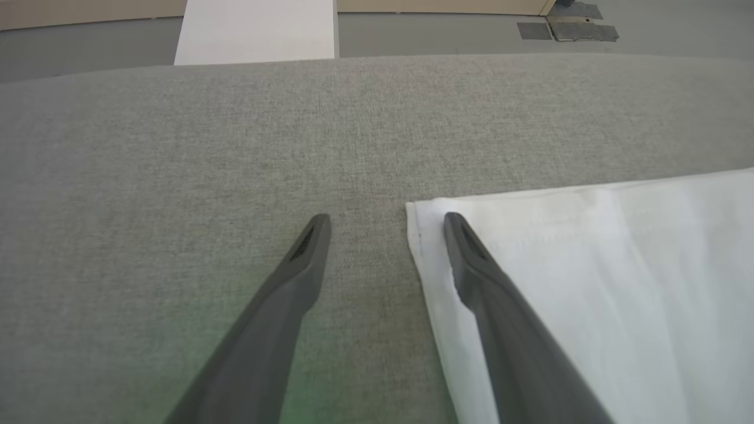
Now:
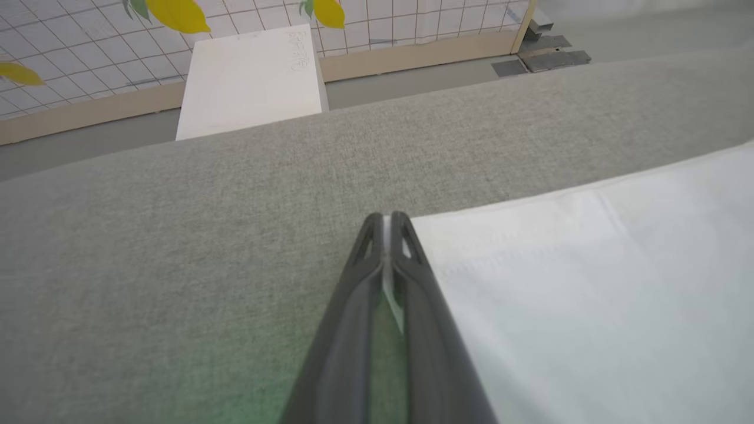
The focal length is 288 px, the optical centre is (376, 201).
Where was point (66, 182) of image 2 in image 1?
[80, 96]
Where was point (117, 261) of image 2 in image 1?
[142, 187]
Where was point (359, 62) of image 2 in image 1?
out of view
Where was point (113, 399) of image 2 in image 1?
[145, 313]
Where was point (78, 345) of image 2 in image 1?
[107, 262]
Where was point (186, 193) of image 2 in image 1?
[210, 128]
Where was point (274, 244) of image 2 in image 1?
[299, 192]
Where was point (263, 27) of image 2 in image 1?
out of view
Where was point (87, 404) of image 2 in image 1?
[119, 315]
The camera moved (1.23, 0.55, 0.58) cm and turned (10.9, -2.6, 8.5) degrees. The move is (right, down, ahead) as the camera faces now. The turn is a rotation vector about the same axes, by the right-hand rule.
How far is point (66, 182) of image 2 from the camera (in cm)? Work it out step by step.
In image 1: (80, 96)
Lens distortion: too large to triangulate
Estimated depth ≈ 11.9 cm
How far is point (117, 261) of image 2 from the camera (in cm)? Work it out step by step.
In image 1: (142, 187)
Lens distortion: too large to triangulate
Estimated depth ≈ 9.7 cm
